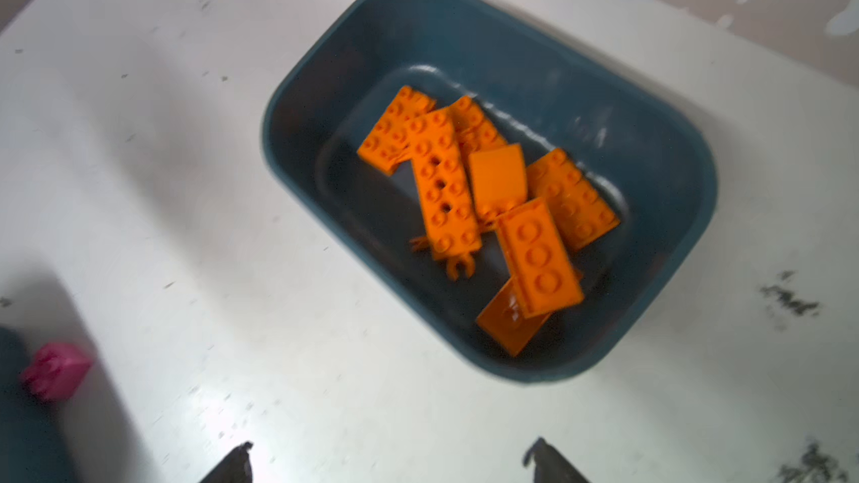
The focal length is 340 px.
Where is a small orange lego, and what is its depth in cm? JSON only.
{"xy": [383, 148], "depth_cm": 25.9}
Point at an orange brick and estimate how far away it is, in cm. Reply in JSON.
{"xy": [541, 270], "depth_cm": 20.8}
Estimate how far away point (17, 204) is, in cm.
34.4
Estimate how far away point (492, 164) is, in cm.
22.4
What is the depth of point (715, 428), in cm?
19.5
